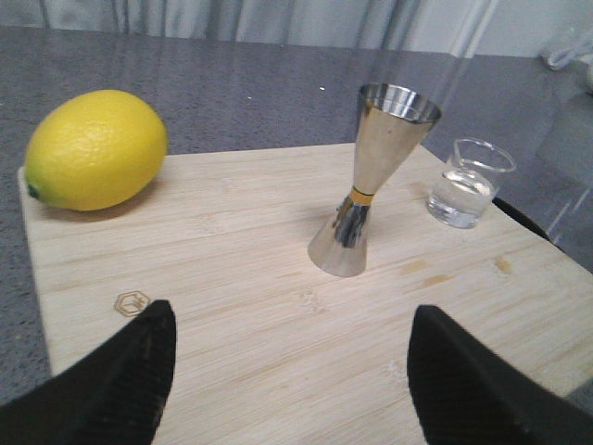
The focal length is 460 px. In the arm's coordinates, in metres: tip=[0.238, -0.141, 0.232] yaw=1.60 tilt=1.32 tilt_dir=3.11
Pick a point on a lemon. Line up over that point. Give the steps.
Lemon: pixel (97, 148)
Where the gripper would land: below the picture
Error right in the picture ≈ -0.100 m
Error up in the picture ≈ 0.154 m
Picture right, in the arm's axes = (cos(yaw), sin(yaw)) = (cos(1.60), sin(1.60)) = (-0.029, 1.000)
Picture up, in the arm's axes = (-sin(yaw), cos(yaw)) = (-1.000, -0.029)
Move = error right · picture right + error up · picture up = -0.100 · (-0.029, 1.000) + 0.154 · (-1.000, -0.029) = (-0.151, -0.104) m
New position = tip + move = (0.238, -0.141) + (-0.151, -0.104) = (0.087, -0.245) m
Length of the move = √((-0.151)² + (-0.104)²) = 0.183 m
Lined up to begin with (within 0.02 m)? 0.183 ≥ 0.02, so no
